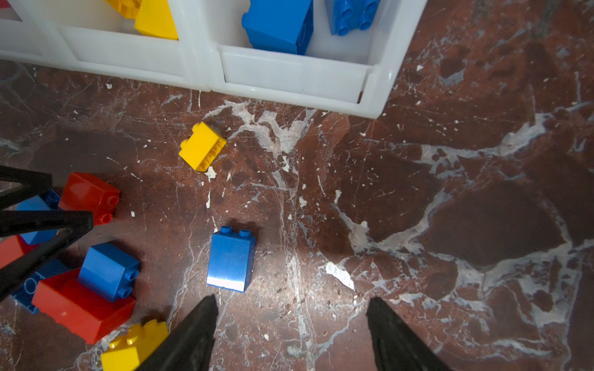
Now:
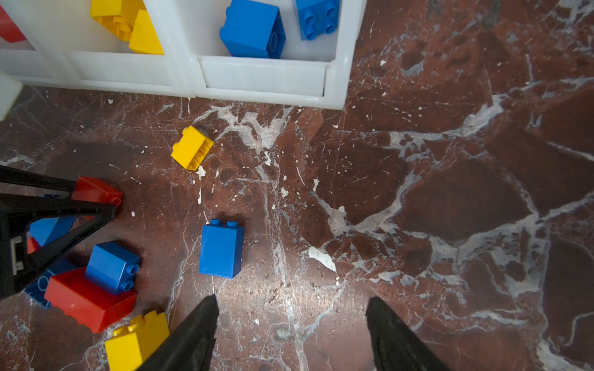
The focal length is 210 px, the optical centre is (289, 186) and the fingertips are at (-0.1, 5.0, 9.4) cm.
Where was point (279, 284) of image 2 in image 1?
[292, 299]
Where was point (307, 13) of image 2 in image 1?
[345, 5]
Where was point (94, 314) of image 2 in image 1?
[88, 324]
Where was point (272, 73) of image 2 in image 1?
[303, 72]
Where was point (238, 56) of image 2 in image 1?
[263, 48]
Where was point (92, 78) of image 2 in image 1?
[90, 60]
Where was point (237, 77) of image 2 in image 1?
[262, 74]
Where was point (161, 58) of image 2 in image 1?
[175, 44]
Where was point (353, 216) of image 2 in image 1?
[376, 233]
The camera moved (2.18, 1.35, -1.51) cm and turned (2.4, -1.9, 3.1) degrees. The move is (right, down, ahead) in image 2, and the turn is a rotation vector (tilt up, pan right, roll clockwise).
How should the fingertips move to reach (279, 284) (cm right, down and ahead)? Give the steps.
Match in image 1: (292, 299)
Lens distortion: small
Without the rotation = (292, 299) rotated by (-2.4, 1.9, -3.1) degrees = (306, 310)
Disparity in x = 306 - 279 = 27 px
Pixels from centre = 306 - 289 = 17 px
Depth = (focal length * move right - pixels from centre * move ahead) / disparity = (210 * 2.18 - 17 * (-1.51)) / 27 = (457.8 - (-25.67)) / 27 = 483.47 / 27 = 17.9 cm
Right of the camera ≈ -0.8 cm
Down from the camera ≈ 7.8 cm
From the fingertips = (right, down, depth) - fingertips = (-0.8, 7.8, 17.9) - (-0.1, 5.0, 9.4) = (-0.7, 2.8, 8.5) cm
Is that point where the fingertips would close? no
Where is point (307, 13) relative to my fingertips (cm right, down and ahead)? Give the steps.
Match in image 1: (345, 5)
Lens distortion: small
Without the rotation = (345, 5) rotated by (-2.4, 1.9, -3.1) degrees = (341, 16)
Disparity in x = 341 - 307 = 34 px
Pixels from centre = 341 - 289 = 52 px
Depth = (focal length * move right - pixels from centre * move ahead) / disparity = (210 * 2.18 - 52 * (-1.51)) / 34 = (457.8 - (-78.52)) / 34 = 536.32 / 34 = 15.8 cm
Right of the camera ≈ 1.3 cm
Down from the camera ≈ -12.3 cm
From the fingertips = (right, down, depth) - fingertips = (1.3, -12.3, 15.8) - (-0.1, 5.0, 9.4) = (1.4, -17.3, 6.4) cm
Is that point where the fingertips would close? no
